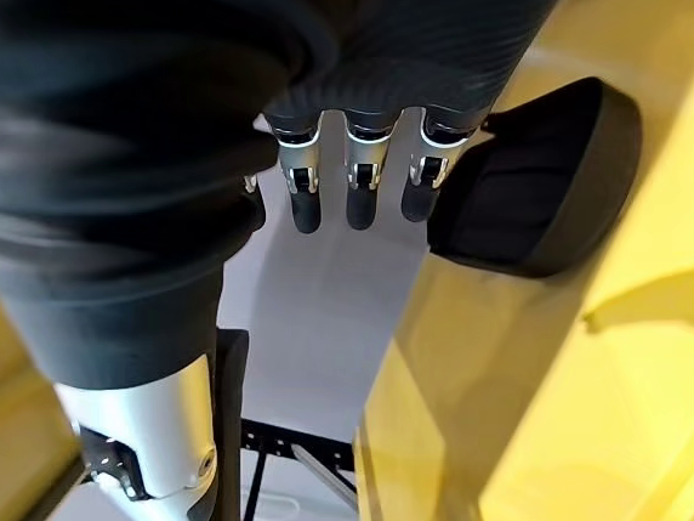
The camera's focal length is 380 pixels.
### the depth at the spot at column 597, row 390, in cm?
around 16.7 cm

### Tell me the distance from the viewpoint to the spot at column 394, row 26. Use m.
around 0.070 m

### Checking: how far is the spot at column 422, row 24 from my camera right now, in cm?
around 7.0 cm

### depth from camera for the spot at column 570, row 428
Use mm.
around 174 mm

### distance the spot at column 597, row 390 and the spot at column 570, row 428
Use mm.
around 22 mm

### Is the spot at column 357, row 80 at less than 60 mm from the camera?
no

